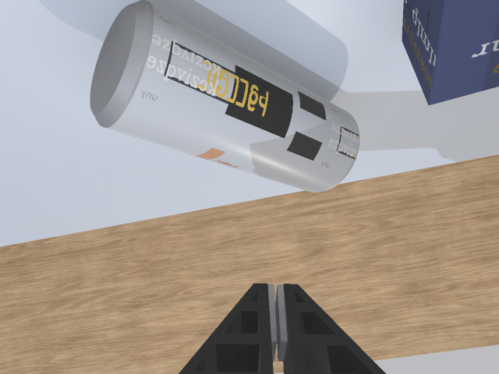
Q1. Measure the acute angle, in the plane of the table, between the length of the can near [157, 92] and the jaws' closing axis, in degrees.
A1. 39 deg

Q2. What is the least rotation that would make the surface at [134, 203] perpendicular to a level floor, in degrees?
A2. 90 deg

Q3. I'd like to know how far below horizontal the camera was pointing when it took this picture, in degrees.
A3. 27 deg

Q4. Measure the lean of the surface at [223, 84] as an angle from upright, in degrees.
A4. 27 deg

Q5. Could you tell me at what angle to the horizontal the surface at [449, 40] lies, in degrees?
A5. 0 deg

